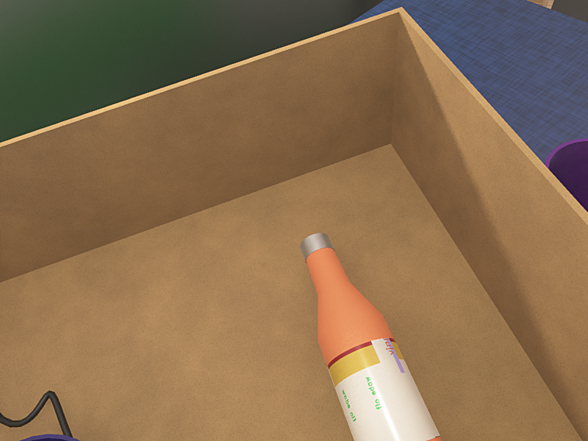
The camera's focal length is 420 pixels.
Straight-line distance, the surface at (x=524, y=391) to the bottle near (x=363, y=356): 0.142 m.
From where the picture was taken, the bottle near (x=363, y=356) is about 0.322 m away.
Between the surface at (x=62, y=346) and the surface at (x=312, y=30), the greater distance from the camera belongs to the surface at (x=312, y=30).
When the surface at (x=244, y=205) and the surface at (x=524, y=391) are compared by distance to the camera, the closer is the surface at (x=524, y=391).
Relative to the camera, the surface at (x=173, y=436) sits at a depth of 0.368 m.
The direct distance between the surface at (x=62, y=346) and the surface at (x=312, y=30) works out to 1.672 m.
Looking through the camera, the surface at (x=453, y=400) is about 0.351 m away.
